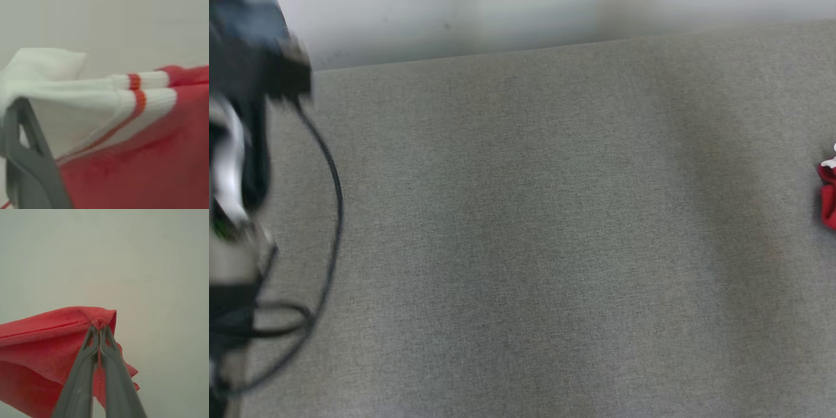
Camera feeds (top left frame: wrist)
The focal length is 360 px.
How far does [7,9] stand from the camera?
405 mm

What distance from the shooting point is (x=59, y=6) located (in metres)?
0.434

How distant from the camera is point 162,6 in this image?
497 mm

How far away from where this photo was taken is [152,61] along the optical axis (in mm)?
494

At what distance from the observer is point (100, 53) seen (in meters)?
0.463

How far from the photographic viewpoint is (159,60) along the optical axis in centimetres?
49.8

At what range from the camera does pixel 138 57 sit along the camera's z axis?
485 millimetres
